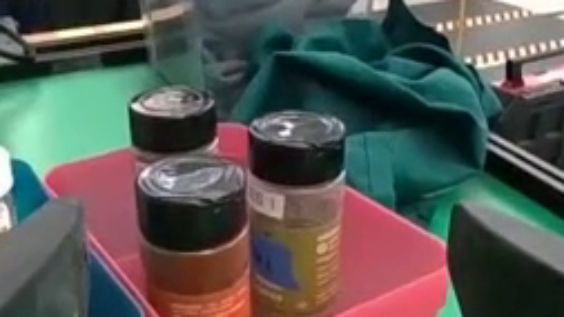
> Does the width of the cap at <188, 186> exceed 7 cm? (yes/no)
no
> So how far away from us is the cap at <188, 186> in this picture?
28.4 cm
